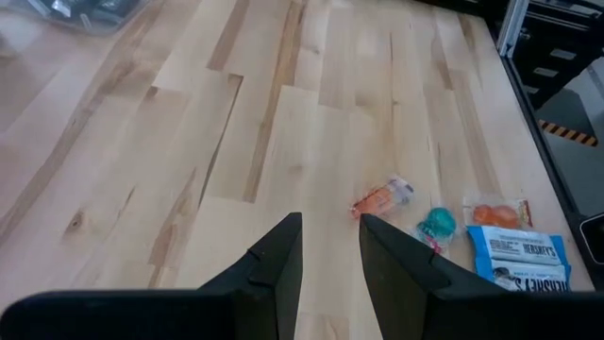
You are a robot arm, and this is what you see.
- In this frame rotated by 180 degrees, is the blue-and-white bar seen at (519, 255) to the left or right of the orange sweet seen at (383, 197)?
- left
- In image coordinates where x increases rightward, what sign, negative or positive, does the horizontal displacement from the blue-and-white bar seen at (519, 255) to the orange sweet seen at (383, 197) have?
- negative
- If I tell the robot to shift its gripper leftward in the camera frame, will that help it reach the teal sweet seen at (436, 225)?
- no
